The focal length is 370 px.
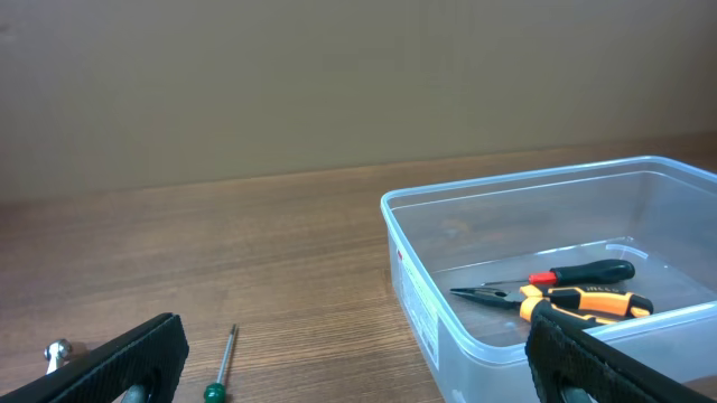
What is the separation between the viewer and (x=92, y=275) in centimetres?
39.4

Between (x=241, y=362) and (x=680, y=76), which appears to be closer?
(x=241, y=362)

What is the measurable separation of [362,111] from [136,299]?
406 mm

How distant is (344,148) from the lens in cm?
61.5

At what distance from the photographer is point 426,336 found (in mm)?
262

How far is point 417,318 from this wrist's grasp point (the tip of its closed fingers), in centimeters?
19.6

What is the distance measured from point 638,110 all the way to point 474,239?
1.803 ft

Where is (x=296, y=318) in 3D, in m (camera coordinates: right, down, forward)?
(-0.057, 0.105, 0.330)

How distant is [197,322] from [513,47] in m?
0.593

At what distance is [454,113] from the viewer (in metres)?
0.620

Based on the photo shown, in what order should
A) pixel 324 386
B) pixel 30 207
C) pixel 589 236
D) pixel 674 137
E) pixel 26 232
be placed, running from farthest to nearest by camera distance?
pixel 674 137 > pixel 30 207 > pixel 26 232 > pixel 589 236 > pixel 324 386

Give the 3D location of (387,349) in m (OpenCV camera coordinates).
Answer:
(0.023, 0.120, 0.297)

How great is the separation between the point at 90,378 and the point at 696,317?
0.883 feet

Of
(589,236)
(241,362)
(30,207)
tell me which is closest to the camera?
(241,362)

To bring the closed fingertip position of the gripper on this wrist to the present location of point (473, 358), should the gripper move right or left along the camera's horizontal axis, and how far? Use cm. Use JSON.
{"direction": "right", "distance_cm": 5.9}

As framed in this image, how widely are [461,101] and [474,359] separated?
0.509 meters

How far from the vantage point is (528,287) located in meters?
0.327

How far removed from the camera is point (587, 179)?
36.8cm

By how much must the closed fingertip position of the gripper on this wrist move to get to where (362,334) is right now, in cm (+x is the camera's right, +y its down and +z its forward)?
(0.4, 7.9, 21.6)

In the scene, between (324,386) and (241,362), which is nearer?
(324,386)

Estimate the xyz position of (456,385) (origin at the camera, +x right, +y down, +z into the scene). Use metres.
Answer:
(0.061, 0.116, 0.229)

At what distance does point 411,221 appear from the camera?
1.135 ft

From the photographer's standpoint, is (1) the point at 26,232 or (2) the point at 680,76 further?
(2) the point at 680,76

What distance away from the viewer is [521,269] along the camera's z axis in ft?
1.229

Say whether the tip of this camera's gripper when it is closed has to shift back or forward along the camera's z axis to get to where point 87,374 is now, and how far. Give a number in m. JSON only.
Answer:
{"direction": "back", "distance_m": 0.032}

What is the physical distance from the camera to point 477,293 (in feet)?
1.088

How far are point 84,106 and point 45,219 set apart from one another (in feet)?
0.558
